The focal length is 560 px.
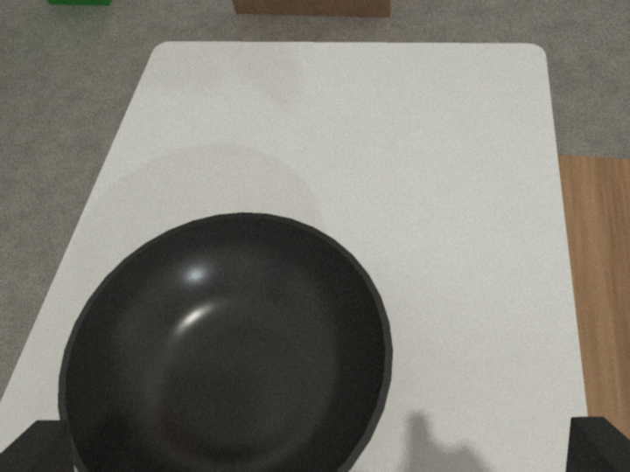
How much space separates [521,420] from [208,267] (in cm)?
15.6

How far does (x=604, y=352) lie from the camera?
249 mm

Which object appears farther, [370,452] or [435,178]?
[435,178]

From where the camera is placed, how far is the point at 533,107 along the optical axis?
0.331 meters

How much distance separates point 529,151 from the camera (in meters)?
0.314

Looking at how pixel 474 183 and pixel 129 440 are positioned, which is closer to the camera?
pixel 129 440

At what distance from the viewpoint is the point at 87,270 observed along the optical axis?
0.301 meters

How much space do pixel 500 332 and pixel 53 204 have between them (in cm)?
148.2

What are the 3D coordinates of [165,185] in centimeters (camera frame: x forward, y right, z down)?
(32.8, -8.7, -2.9)

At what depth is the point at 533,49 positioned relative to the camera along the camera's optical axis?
358mm

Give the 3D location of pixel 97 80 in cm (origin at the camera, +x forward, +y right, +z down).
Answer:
(176.5, -68.4, -48.8)

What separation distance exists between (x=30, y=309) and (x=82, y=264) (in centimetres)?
118.3

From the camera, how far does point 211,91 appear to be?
0.367 metres

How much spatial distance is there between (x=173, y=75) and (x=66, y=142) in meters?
1.408

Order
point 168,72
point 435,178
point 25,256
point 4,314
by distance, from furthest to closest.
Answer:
point 25,256, point 4,314, point 168,72, point 435,178

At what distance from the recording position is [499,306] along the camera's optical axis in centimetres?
26.6

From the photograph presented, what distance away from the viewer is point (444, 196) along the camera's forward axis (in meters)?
0.303

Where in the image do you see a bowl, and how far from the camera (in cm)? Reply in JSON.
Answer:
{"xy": [228, 354], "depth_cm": 26.2}
